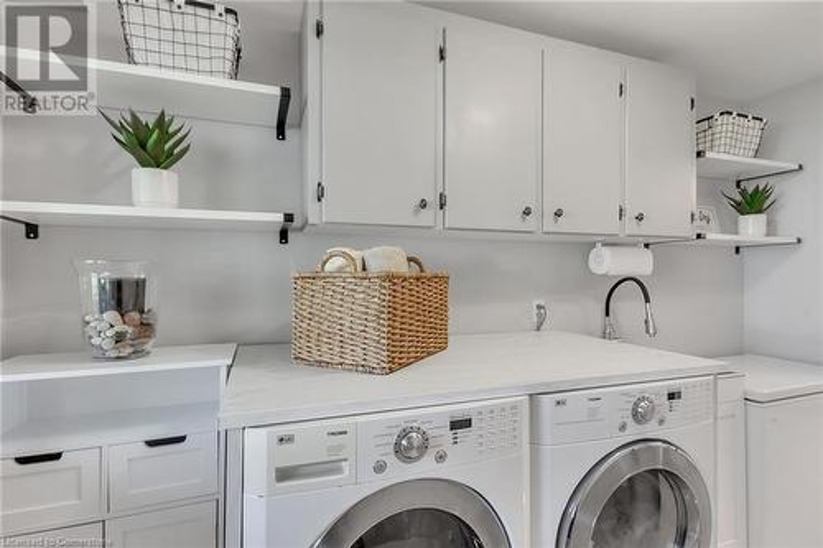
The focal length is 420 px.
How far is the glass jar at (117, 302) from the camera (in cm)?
122.6
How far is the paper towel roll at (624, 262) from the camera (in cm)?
193.9
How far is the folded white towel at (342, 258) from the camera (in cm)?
127.5
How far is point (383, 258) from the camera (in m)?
1.283
